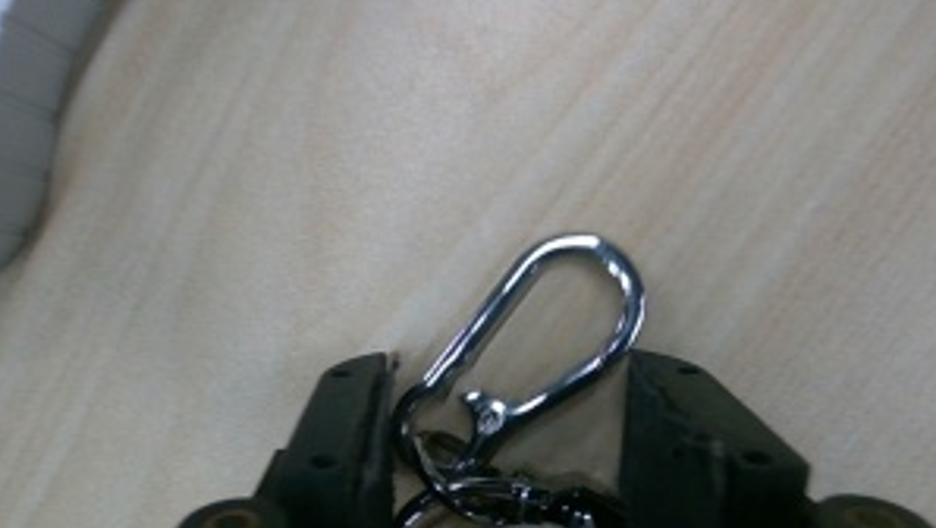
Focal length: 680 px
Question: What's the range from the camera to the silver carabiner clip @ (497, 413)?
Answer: 11.0 cm

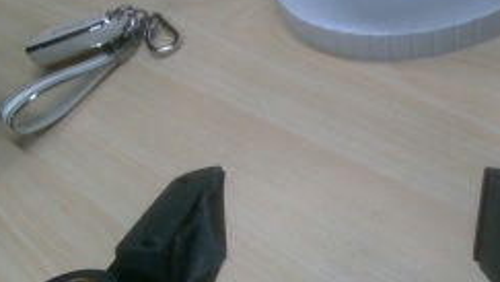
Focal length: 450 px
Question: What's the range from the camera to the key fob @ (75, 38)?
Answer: 28.1 cm

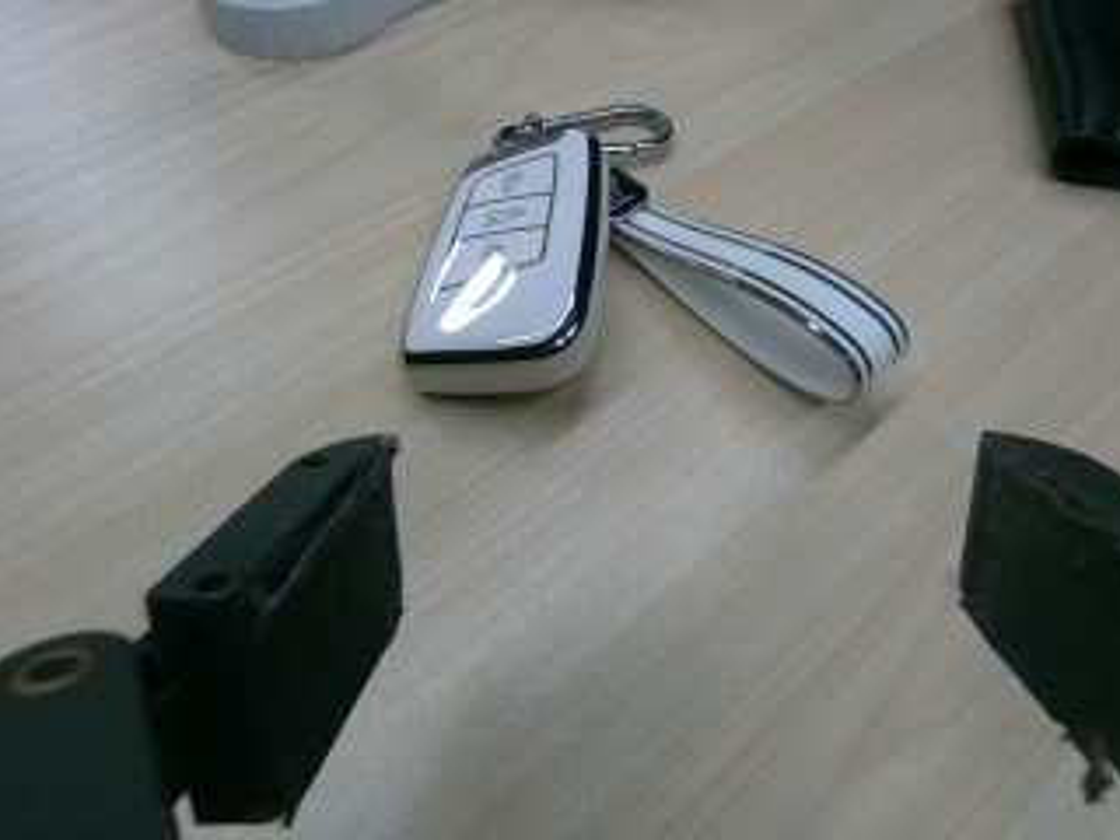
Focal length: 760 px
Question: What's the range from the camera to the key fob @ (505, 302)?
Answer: 15.0 cm

